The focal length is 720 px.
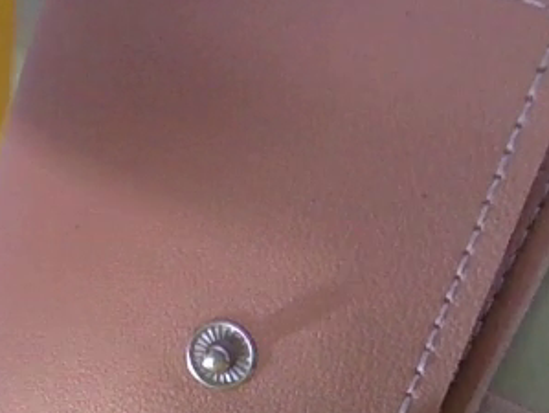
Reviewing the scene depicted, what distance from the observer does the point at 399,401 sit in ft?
0.274

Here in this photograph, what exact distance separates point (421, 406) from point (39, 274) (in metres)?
0.054

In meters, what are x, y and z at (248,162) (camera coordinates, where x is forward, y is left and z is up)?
(0.090, 0.003, 0.005)

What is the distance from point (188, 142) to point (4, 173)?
30mm

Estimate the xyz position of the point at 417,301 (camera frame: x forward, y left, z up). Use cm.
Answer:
(8.4, -1.6, -1.1)

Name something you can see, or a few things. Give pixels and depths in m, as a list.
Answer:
- card holder (256, 243): 0.089 m

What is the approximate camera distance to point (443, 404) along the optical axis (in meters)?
0.087

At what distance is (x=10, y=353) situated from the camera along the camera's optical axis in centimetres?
9.9

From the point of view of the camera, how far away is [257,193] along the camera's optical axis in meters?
0.089

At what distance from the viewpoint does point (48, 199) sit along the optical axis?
99 millimetres

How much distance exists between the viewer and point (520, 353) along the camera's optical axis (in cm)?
9.2

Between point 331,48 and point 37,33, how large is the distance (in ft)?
0.143

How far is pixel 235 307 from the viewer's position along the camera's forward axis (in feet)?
0.292

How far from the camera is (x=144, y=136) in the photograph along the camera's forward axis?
9.5 cm

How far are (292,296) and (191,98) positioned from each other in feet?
0.094
